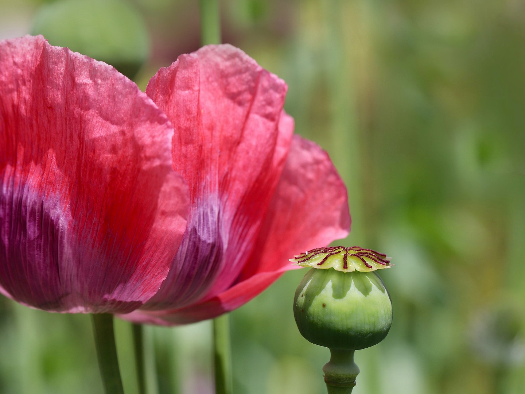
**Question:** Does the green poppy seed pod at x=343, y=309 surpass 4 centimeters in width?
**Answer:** nope

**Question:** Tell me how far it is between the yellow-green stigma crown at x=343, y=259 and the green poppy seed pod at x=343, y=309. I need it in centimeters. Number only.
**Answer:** 1.0

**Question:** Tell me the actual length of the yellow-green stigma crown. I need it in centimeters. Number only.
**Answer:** 2.0

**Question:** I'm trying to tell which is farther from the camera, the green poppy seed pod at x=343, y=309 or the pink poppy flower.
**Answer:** pink poppy flower

